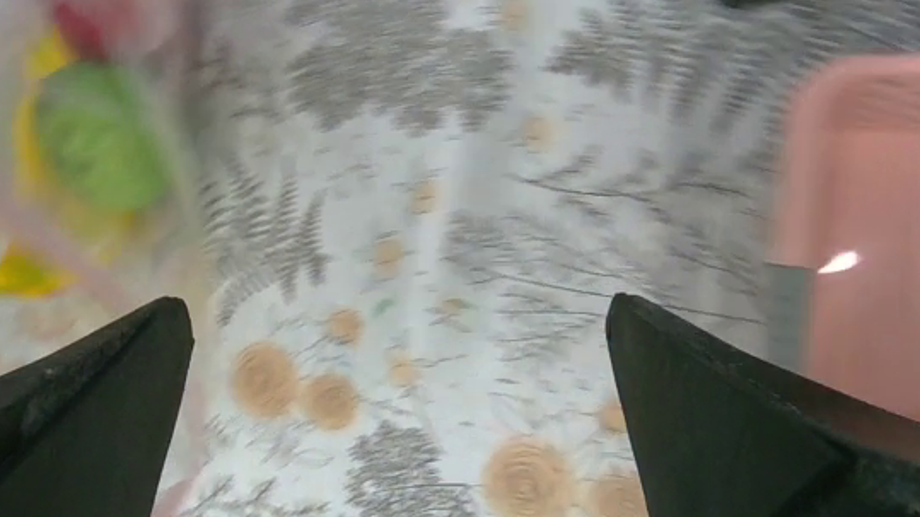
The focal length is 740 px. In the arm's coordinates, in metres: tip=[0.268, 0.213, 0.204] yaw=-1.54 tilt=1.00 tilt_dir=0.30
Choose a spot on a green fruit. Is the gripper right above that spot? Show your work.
Green fruit: at (104, 159)
Spot straight below the gripper: (575, 292)
Gap right in the image ≈ -0.198 m
Gap up in the image ≈ 0.063 m
Image right, in the arm's axes = (cos(yaw), sin(yaw)) = (cos(-1.54), sin(-1.54)) = (0.031, -1.000)
Image up, in the arm's axes = (-sin(yaw), cos(yaw)) = (1.000, 0.031)
Move = gap right × image right + gap up × image up = -0.198 × (0.031, -1.000) + 0.063 × (1.000, 0.031) = (0.057, 0.200) m
Target = tip + move = (0.268, 0.213) + (0.057, 0.200) = (0.325, 0.413) m
Length of the move = √(0.057² + 0.200²) = 0.208 m
Lined up (within 0.02 m)? 0.208 ≥ 0.02, so no
